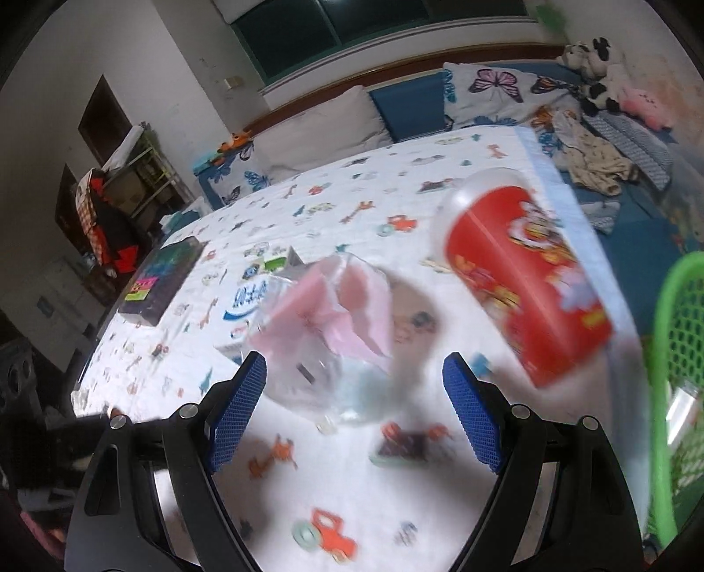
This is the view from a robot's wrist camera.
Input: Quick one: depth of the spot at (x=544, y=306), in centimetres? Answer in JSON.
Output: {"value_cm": 10.5}
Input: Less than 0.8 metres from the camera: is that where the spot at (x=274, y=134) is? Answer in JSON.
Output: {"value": false}
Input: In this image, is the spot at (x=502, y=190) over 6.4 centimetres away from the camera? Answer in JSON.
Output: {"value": true}
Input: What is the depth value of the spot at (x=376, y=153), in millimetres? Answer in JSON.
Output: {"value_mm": 468}
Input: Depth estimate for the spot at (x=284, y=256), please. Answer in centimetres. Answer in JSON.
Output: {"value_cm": 25.4}
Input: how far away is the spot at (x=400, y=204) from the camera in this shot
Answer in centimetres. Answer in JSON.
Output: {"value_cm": 31.5}
